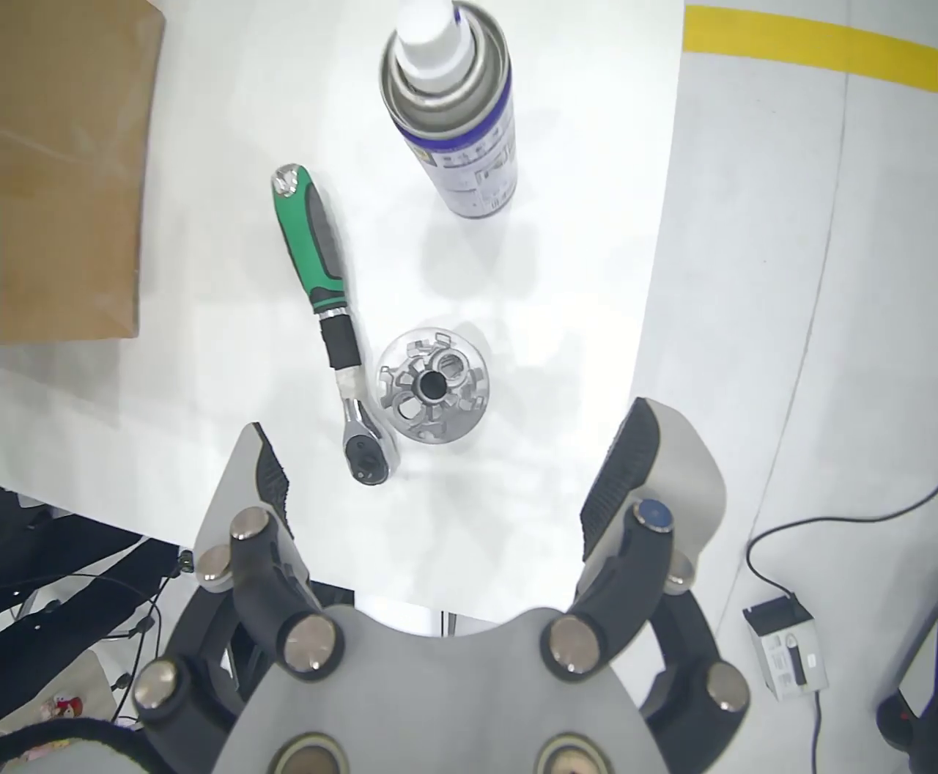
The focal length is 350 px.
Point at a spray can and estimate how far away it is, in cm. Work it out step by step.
Pixel: (455, 131)
Endpoints: (388, 112), (512, 105)
Span in the image = sqrt((512 - 388)^2 + (112 - 105)^2) = 124 px
Actual span ≈ 4.3 cm
Distance from the camera = focal length * actual span / span in the image = 350 * 4.3 / 124 = 12.1 cm
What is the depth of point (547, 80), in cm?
18.7
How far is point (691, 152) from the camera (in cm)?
68.7
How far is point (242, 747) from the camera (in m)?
0.045
